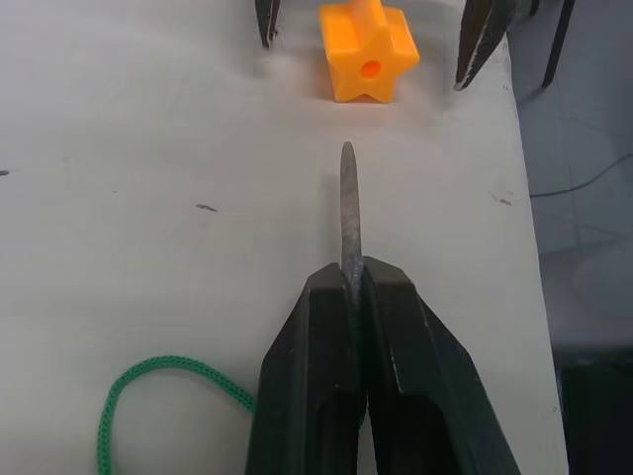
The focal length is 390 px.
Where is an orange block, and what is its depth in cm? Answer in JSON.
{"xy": [370, 47], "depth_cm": 12.9}
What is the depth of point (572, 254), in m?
0.300
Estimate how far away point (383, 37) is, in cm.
12.7
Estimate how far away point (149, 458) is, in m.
0.085
